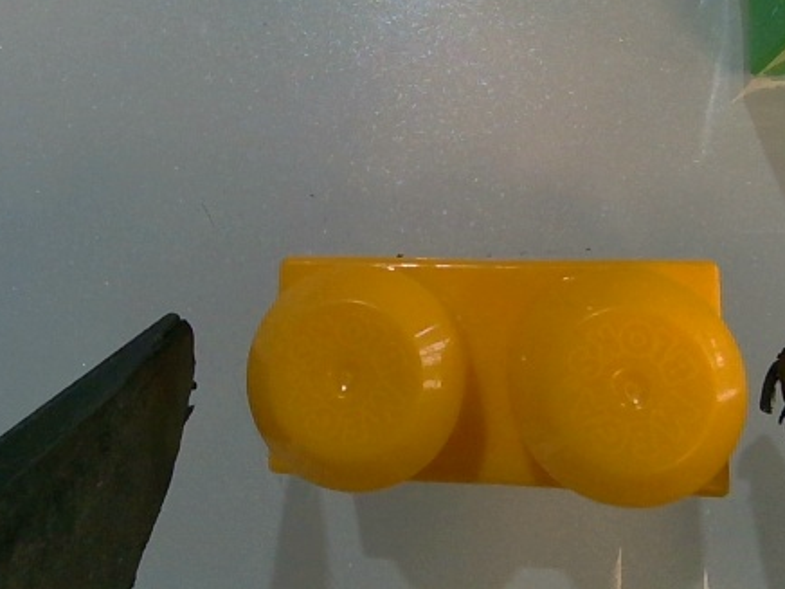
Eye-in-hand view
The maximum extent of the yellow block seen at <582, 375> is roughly 2.1 inches.
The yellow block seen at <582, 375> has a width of 1.1 inches.
